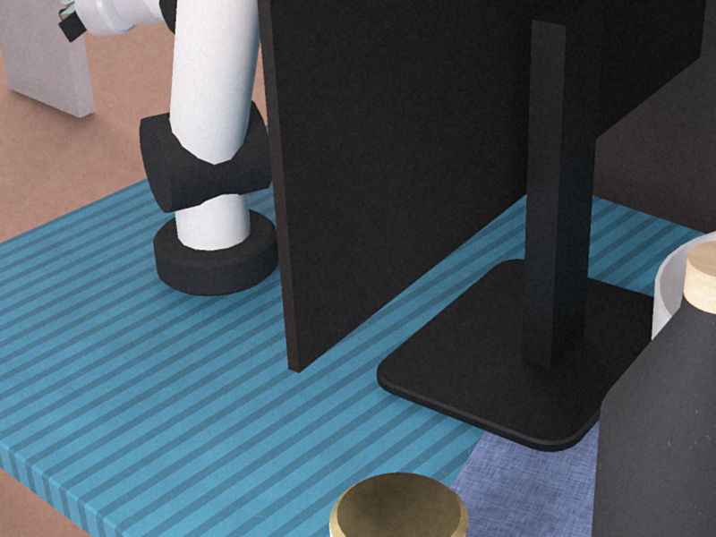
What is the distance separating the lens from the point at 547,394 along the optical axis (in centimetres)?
91.3

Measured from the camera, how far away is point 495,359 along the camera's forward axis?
0.954 metres

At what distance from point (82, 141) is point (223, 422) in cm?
272.4

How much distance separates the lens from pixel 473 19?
2.484 ft

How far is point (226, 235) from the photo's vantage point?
42.02 inches

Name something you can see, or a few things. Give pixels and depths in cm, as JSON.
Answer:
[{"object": "monitor", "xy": [440, 162], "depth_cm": 77.3}]

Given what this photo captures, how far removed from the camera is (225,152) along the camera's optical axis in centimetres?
101.6

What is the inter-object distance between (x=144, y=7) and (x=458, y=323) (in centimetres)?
47.2

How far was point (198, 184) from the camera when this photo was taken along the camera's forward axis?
3.357ft

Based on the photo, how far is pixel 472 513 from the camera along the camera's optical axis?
82.0 centimetres

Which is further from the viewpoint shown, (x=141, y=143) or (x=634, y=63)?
(x=141, y=143)

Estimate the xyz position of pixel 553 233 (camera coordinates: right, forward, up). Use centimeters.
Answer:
(13.9, 88.3, 2.5)

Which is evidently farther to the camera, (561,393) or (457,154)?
(561,393)

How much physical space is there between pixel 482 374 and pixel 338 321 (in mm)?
241

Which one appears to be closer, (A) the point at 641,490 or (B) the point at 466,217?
(A) the point at 641,490

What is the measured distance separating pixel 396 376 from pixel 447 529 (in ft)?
0.976

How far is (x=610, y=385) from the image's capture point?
0.919 m

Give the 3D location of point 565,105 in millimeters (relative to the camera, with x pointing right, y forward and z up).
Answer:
(139, 835, 110)
